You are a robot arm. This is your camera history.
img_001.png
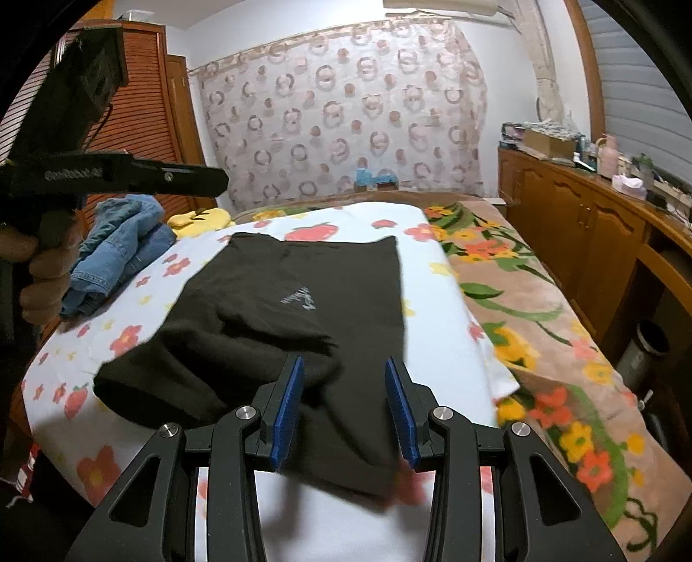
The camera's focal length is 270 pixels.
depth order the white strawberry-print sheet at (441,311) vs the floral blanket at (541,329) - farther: the floral blanket
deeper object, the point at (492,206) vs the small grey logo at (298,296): the point at (492,206)
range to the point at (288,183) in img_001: 203.1cm
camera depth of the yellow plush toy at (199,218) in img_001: 112.9cm
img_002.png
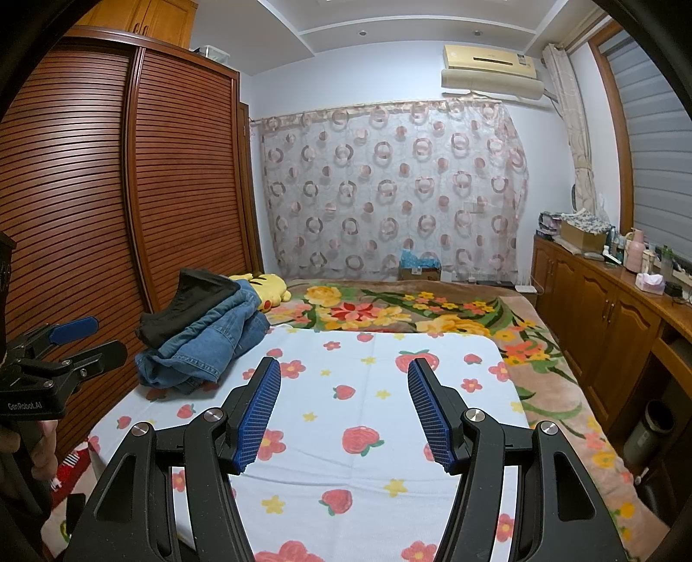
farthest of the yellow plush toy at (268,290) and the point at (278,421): the yellow plush toy at (268,290)
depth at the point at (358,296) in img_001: 22.3cm
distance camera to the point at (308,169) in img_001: 194.4cm
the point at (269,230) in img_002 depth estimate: 239.2cm
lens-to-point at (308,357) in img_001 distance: 16.4cm
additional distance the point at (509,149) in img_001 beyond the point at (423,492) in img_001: 133.6cm
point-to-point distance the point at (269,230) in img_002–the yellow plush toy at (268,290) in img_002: 129.6cm
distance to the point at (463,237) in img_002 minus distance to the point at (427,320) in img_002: 83.1cm
